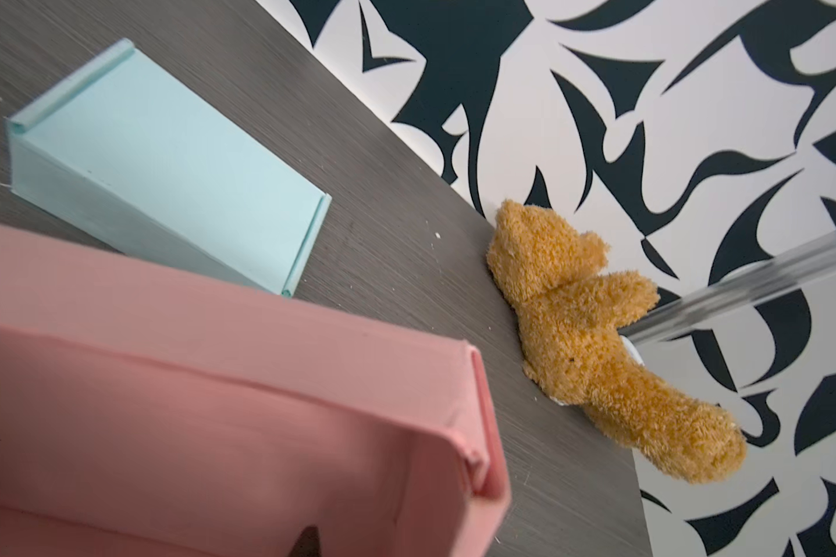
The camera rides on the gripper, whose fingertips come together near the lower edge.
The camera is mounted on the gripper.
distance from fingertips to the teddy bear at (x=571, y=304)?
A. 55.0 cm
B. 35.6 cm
B.

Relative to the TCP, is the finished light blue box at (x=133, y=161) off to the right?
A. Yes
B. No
B.

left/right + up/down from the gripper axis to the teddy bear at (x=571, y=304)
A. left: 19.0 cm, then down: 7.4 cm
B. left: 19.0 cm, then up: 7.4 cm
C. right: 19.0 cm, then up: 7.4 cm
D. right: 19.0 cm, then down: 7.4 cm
D.

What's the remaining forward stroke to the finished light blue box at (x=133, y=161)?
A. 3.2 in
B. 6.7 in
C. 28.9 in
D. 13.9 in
B.

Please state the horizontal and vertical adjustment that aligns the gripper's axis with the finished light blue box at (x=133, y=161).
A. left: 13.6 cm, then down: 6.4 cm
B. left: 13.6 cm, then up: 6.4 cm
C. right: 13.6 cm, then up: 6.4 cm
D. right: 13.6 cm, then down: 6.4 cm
B.

